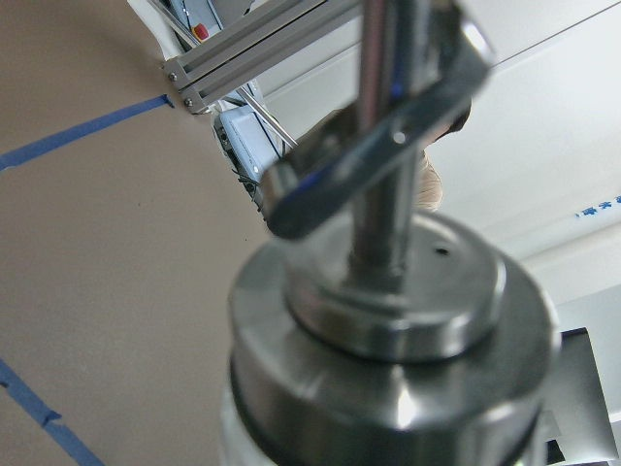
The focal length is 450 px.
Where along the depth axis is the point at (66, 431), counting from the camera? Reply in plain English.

Its depth is about 9.8 inches.

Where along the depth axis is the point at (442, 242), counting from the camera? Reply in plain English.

Its depth is about 5.6 inches.

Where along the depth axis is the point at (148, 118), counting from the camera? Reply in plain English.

Its depth is about 18.2 inches.

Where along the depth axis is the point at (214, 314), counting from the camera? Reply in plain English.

Its depth is about 16.8 inches.

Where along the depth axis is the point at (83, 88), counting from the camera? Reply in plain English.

Its depth is about 15.2 inches.

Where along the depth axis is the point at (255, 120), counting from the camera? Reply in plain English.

Its depth is about 40.1 inches.

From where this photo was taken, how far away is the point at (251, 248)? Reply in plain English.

That's 21.9 inches.

